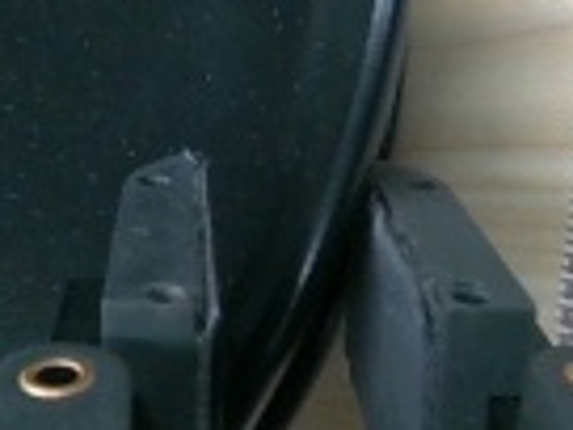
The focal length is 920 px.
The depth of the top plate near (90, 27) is 18.1 centimeters.
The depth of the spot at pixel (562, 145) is 14.2 centimeters.
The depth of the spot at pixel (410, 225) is 8.7 centimeters.
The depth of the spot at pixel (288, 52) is 12.7 centimeters.
